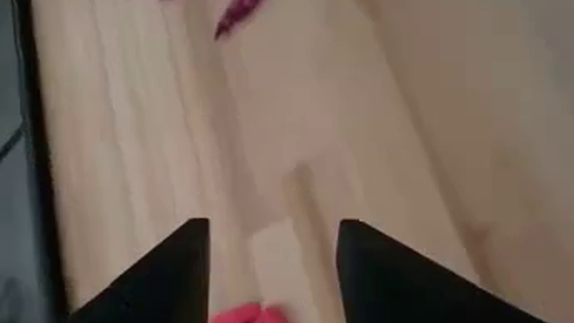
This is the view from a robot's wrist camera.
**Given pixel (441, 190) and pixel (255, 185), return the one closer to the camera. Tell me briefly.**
Looks like pixel (441, 190).

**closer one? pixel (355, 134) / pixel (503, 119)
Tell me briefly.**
Pixel (503, 119), it seems.

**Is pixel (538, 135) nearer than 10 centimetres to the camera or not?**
No.

